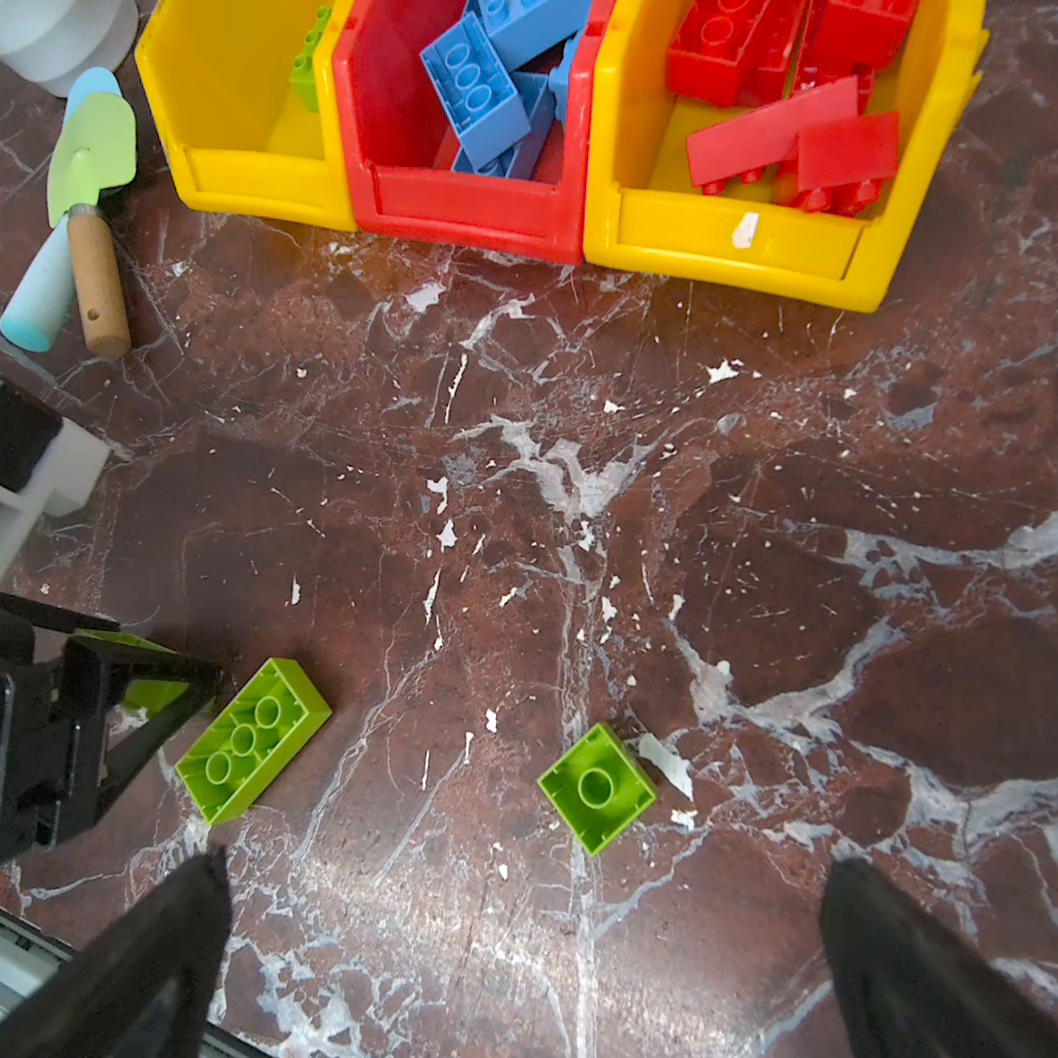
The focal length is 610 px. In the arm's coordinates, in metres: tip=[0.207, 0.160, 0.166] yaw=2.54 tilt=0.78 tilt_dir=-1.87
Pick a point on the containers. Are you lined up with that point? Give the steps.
Containers: pixel (452, 213)
Going straight down, the gripper lands at: (617, 785)
Error right in the picture: about -0.061 m
Error up in the picture: about 0.236 m
Picture right, in the arm's axes = (cos(yaw), sin(yaw)) = (cos(2.54), sin(2.54)) = (-0.824, 0.566)
Picture up, in the arm's axes = (-sin(yaw), cos(yaw)) = (-0.566, -0.824)
Move = error right * picture right + error up * picture up = -0.061 * (-0.824, 0.566) + 0.236 * (-0.566, -0.824) = (-0.083, -0.229) m
New position = tip + move = (0.207, 0.160) + (-0.083, -0.229) = (0.124, -0.069) m
Length of the move = sqrt((-0.083)^2 + (-0.229)^2) = 0.244 m
Lined up (within 0.02 m)? 0.244 >= 0.02, so no
